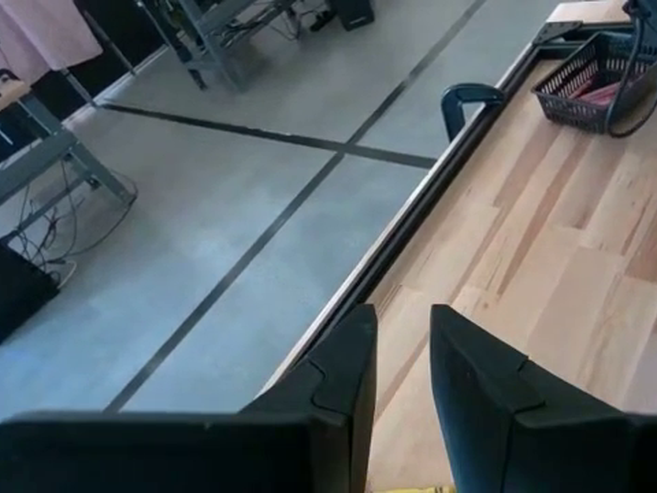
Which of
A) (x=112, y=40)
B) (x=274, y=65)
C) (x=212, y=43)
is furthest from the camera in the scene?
(x=112, y=40)

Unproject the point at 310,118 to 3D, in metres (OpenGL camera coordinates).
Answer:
(-0.111, 0.813, -2.845)

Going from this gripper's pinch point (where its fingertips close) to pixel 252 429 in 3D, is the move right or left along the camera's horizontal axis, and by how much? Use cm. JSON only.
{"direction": "left", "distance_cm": 2.5}

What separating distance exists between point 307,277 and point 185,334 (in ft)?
1.921

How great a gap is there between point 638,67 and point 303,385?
70.8 centimetres

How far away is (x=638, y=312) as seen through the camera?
0.383 metres

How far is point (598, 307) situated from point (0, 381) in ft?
8.813

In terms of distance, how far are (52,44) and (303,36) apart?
80.42 inches

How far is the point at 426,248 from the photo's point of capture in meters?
0.540

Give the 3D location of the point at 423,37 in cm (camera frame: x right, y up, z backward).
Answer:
(66.2, 144.6, -302.5)

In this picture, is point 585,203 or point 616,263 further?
point 585,203

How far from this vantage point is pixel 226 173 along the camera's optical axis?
2793 millimetres

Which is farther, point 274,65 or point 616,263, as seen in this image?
point 274,65

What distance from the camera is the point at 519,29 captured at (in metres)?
2.597

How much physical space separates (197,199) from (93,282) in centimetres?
72.6

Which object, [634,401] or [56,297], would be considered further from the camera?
[56,297]

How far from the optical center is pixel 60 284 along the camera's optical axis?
266.6 cm

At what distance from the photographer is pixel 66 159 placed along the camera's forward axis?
2967mm

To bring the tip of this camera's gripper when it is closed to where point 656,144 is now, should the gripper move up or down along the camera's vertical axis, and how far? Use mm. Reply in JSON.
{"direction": "up", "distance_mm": 143}

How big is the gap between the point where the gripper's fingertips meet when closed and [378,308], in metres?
0.407

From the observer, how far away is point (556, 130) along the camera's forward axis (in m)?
0.582

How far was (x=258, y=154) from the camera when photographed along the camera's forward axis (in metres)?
2.799

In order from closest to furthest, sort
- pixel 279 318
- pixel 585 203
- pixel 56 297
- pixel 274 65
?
1. pixel 585 203
2. pixel 279 318
3. pixel 56 297
4. pixel 274 65

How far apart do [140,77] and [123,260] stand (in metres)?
3.134

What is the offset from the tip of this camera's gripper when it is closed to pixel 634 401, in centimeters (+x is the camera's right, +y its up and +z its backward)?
(23.1, -10.7, -23.1)

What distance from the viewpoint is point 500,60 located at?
2438mm

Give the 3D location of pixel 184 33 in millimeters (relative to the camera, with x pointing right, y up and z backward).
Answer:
(-1119, 1663, -3561)
